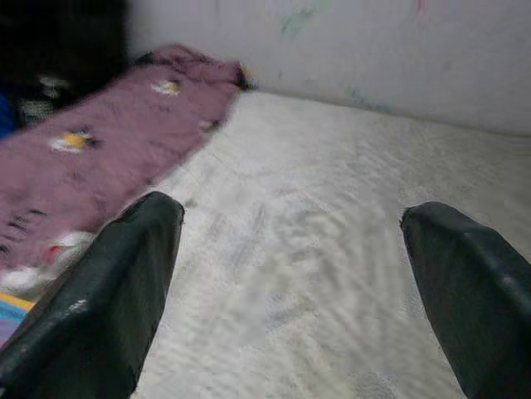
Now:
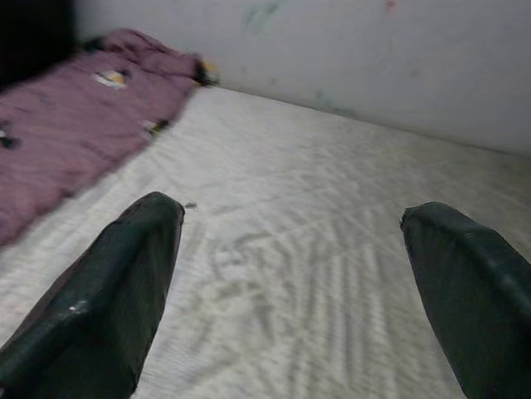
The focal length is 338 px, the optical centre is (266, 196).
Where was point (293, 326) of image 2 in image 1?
[358, 283]
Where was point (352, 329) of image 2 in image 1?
[410, 286]
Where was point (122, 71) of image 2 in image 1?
[174, 81]
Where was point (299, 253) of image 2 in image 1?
[351, 228]
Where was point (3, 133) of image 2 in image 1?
[89, 135]
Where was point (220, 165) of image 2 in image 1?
[271, 157]
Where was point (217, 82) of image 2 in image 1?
[256, 87]
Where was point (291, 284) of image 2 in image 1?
[351, 251]
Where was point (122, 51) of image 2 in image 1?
[170, 63]
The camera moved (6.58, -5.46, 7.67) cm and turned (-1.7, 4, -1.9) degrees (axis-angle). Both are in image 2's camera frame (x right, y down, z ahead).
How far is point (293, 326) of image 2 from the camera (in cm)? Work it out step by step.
Same point in image 1: (358, 283)
Lens distortion: small
With the camera's turn undone = (358, 283) rotated by (1.7, -4, 1.9) degrees = (330, 274)
Parallax in y = 274 - 326 = -52 px
Pixels from centre = 274 - 196 = 78 px
Depth = (focal length · move down - pixels from centre · move ahead) / parallax = (338 · (-5.46) - 78 · 7.67) / (-52) = (-1845.48 - 598.26) / (-52) = -2443.74 / (-52) = 47.0 cm
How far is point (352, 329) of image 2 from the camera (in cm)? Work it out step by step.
Same point in image 1: (410, 286)
Lens distortion: small
With the camera's turn undone = (410, 286) rotated by (1.7, -4, 1.9) degrees = (379, 277)
Parallax in y = 277 - 329 = -52 px
Pixels from centre = 277 - 196 = 81 px
Depth = (focal length · move down - pixels from centre · move ahead) / parallax = (338 · (-5.46) - 81 · 7.67) / (-52) = (-1845.48 - 621.27) / (-52) = -2466.75 / (-52) = 47.4 cm
